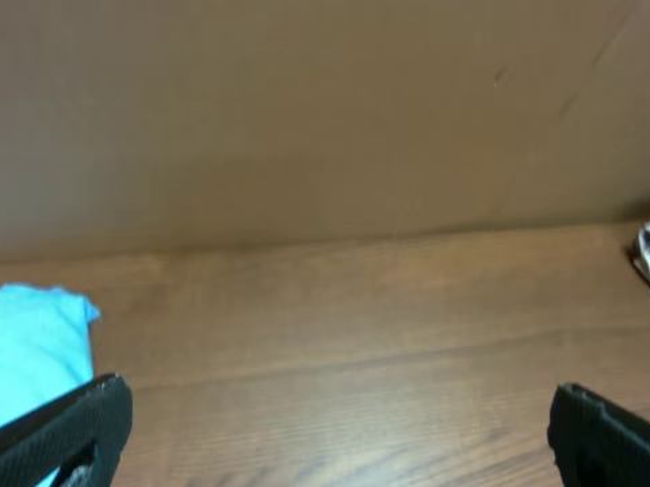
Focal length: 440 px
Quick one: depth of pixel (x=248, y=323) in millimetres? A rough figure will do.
Roughly 486 mm from the viewpoint.
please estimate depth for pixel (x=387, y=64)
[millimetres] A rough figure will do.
The depth is 354 mm.
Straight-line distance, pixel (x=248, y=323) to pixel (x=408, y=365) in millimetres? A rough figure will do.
They're about 179 mm apart.
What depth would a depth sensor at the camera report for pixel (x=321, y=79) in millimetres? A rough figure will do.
Somewhere near 356 mm.
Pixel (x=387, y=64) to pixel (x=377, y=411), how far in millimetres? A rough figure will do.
About 326 mm.
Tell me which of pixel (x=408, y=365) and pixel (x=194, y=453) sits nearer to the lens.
Going with pixel (x=194, y=453).
